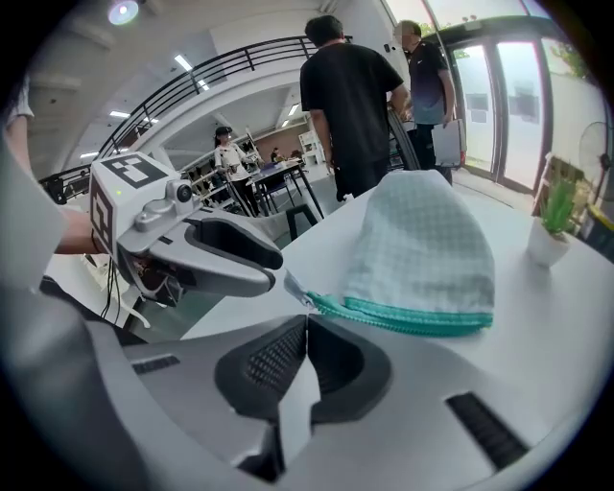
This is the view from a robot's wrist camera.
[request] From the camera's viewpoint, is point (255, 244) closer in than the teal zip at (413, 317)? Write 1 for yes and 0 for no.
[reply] 0
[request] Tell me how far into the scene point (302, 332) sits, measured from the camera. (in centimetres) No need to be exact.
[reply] 9 cm
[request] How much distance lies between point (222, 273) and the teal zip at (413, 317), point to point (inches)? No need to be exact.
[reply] 6 in
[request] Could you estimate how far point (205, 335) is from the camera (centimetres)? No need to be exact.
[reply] 15 cm
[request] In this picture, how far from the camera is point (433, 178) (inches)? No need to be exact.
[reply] 5 in
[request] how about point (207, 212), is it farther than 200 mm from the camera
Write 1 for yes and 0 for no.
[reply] 0
